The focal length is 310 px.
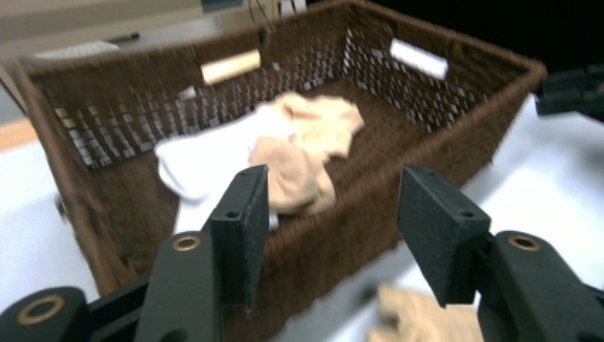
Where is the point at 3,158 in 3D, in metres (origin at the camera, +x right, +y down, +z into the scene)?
(-0.337, -0.014, 0.346)

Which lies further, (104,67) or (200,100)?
(200,100)

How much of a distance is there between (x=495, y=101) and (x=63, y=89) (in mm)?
368

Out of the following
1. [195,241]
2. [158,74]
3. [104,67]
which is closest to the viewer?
[195,241]

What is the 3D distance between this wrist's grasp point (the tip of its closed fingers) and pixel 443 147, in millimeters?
143

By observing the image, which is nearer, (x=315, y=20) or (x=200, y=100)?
(x=200, y=100)

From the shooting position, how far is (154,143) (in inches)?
14.05

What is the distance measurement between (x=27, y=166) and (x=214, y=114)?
0.687ft

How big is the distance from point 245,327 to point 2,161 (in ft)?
1.162

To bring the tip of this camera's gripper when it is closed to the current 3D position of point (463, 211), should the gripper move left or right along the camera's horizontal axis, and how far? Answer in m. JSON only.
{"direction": "right", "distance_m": 0.029}

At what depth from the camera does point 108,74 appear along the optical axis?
0.946 ft

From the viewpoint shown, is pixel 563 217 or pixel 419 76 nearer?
pixel 563 217

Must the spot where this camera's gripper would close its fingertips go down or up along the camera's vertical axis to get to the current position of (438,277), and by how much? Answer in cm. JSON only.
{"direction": "down", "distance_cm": 2.0}

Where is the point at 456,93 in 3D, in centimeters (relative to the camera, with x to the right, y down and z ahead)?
(18.0, -9.1, 35.9)

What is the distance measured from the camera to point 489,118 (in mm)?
253

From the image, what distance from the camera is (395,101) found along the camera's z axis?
0.433 meters

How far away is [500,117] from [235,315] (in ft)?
0.892

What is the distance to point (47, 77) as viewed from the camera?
261 mm

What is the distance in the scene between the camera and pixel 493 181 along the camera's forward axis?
0.359 m

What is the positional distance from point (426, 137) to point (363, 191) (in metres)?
0.252

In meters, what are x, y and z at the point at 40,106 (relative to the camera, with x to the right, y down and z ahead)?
(-0.189, -0.047, 0.222)

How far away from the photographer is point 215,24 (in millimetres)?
2155

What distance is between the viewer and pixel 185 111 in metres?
0.357

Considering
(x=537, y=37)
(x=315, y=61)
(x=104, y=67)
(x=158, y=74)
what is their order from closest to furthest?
(x=104, y=67) → (x=158, y=74) → (x=315, y=61) → (x=537, y=37)

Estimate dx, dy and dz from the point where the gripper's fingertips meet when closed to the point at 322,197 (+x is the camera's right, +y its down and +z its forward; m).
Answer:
(0.011, 0.019, 0.197)

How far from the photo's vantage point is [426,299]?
22.8 cm

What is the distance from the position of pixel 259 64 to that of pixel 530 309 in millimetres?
382
